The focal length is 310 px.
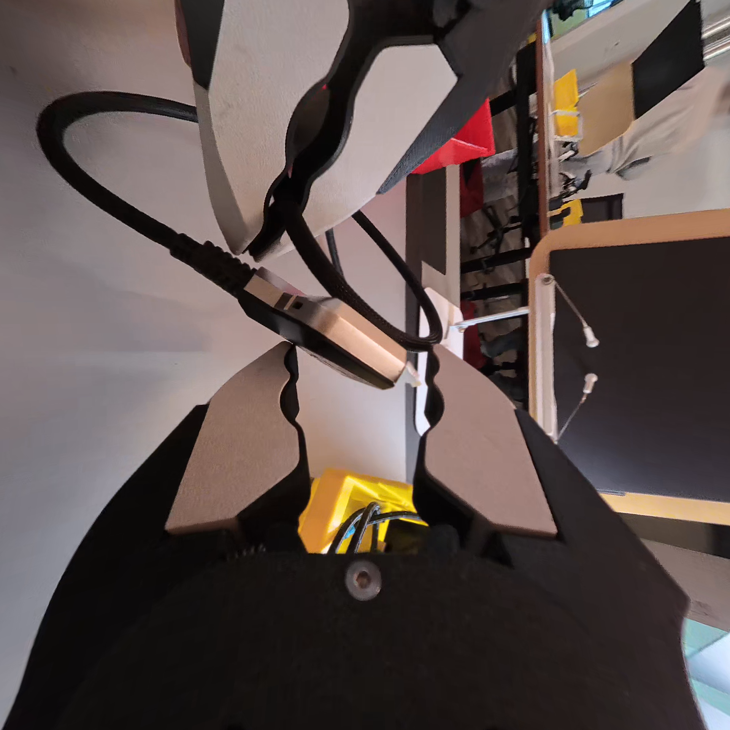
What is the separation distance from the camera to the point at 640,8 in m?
3.226

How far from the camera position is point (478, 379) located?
0.105 meters

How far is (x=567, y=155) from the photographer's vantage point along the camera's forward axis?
1831mm

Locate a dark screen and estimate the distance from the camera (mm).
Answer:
(651, 375), 345 mm

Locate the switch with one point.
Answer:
(347,335)

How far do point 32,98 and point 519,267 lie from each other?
4582 mm

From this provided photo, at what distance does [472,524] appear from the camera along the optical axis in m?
0.064

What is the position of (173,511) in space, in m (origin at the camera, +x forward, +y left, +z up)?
(0.062, 0.039, -0.030)

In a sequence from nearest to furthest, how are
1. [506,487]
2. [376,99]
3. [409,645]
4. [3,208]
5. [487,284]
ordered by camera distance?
[409,645]
[506,487]
[376,99]
[3,208]
[487,284]

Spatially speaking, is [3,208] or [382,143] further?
[3,208]

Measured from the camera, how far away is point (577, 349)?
0.365 m

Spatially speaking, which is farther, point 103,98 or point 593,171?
point 593,171

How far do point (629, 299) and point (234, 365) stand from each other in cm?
43.3

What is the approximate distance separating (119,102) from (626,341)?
49.2cm

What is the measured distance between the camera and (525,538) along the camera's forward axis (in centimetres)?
6.0

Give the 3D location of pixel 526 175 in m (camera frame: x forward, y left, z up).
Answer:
(1.572, -0.827, 0.971)

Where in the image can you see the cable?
(115, 201)

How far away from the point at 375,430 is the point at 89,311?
0.907 feet

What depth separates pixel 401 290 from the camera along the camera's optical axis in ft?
1.372

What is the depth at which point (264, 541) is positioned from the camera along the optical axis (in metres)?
0.068
